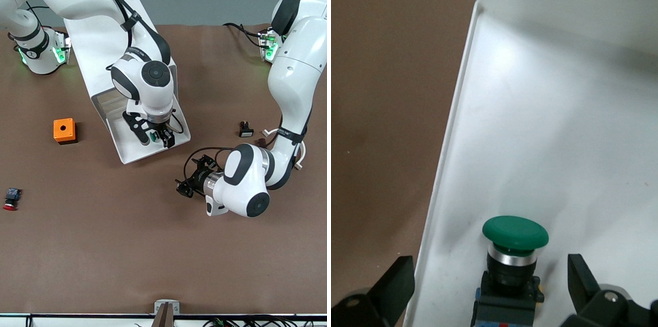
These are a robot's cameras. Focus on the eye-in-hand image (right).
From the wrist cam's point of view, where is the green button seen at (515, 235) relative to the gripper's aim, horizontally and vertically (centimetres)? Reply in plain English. Pointing the fingers straight at the green button seen at (515, 235) calls for a shift of 1.4 cm to the right and 2.2 cm up.
